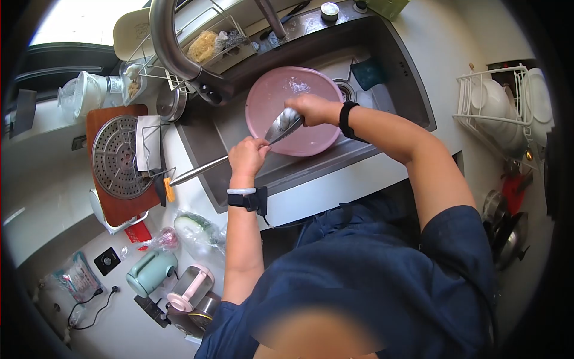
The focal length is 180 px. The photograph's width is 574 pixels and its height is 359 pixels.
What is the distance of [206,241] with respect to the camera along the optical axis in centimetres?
50.4

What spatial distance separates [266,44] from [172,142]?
43.6cm

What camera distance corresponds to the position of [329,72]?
593 millimetres

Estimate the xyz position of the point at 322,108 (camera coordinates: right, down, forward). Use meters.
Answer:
(0.091, -0.140, 0.371)

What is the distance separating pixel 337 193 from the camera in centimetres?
48.1

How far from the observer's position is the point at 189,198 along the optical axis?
0.599m

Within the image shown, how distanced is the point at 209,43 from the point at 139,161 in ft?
1.336

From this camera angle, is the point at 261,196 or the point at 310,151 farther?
the point at 310,151

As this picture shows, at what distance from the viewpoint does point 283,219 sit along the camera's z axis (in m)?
0.529

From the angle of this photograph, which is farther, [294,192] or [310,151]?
[310,151]

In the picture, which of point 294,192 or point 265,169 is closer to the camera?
point 294,192

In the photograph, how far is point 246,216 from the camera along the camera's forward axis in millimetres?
379

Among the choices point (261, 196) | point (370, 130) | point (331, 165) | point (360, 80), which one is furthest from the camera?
point (360, 80)

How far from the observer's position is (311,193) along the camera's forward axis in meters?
0.494

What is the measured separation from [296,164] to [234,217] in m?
0.352

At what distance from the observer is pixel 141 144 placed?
0.451 meters

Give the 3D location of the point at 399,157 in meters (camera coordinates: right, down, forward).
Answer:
(0.199, -0.027, 0.258)

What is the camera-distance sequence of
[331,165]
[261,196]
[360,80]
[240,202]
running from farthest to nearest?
1. [360,80]
2. [331,165]
3. [261,196]
4. [240,202]

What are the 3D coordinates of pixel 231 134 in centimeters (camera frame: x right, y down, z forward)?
(-19.5, -15.9, 71.5)

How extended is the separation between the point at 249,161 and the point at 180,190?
1.204ft

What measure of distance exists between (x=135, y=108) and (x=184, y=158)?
0.249 meters

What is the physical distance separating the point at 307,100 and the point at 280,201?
283 millimetres

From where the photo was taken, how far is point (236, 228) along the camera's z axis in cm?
36.7
